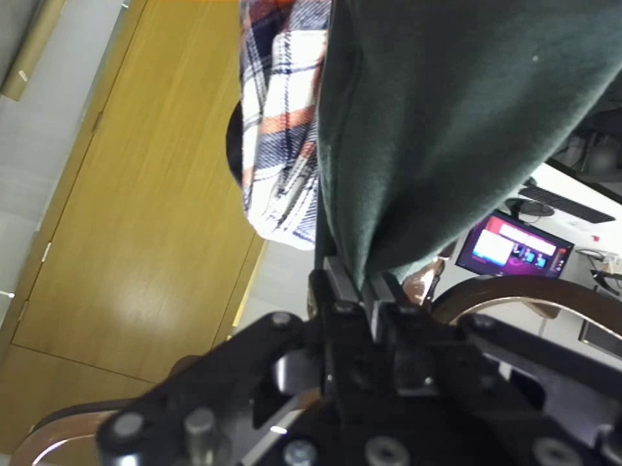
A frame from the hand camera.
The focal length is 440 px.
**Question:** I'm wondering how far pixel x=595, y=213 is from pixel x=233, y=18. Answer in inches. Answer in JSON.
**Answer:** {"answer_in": 80.4}

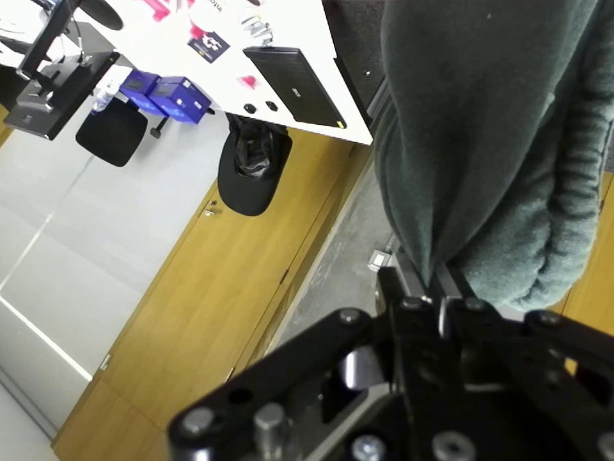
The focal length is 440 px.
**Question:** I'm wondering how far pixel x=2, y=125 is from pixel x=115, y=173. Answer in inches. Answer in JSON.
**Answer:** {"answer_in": 90.2}

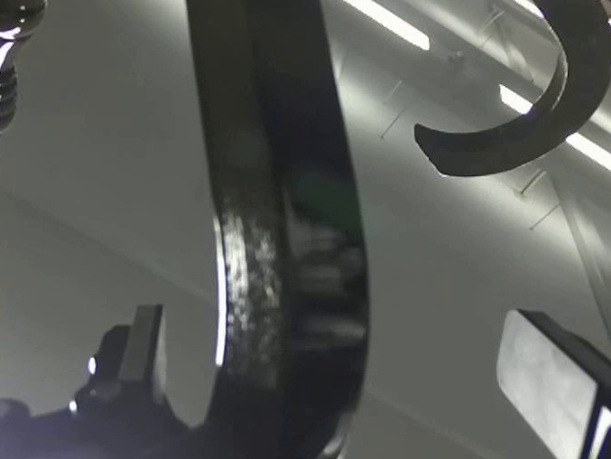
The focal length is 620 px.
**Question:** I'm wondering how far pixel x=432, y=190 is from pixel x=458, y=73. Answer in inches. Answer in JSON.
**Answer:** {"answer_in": 22.7}

